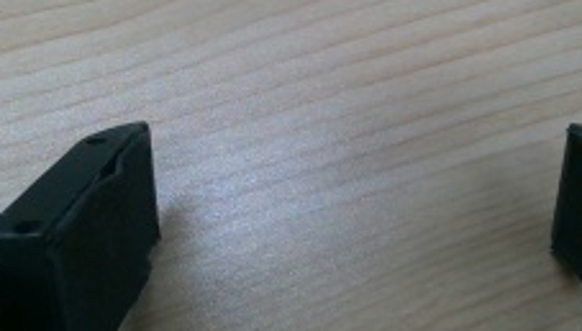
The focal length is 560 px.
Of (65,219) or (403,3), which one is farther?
(403,3)

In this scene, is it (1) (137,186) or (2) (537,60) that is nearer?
(1) (137,186)

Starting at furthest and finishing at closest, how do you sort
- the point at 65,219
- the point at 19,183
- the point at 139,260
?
the point at 19,183
the point at 139,260
the point at 65,219

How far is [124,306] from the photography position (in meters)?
0.079

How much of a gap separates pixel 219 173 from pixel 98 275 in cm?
4.2

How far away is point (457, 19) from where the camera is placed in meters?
0.126

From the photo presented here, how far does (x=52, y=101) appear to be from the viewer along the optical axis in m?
0.118

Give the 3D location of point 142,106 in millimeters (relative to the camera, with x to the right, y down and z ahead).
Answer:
(-31, -13, 118)

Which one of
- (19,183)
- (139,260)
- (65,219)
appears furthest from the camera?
(19,183)

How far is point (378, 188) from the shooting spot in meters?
0.109

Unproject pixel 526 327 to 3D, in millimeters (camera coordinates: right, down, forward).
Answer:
(41, 28, 97)

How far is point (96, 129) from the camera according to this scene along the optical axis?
11.5 centimetres

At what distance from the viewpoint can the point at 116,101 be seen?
11.8 cm

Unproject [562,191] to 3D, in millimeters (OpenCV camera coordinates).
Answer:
(43, 4, 88)

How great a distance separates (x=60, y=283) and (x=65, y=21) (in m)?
0.084

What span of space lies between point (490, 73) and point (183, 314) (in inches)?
3.16

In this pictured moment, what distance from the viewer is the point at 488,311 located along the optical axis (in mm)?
99

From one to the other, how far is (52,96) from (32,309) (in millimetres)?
67

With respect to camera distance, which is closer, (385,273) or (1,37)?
(385,273)

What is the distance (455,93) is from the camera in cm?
11.8

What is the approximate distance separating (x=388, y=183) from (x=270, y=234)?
0.082ft

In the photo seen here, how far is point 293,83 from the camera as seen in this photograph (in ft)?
0.392

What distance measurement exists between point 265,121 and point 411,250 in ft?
0.127
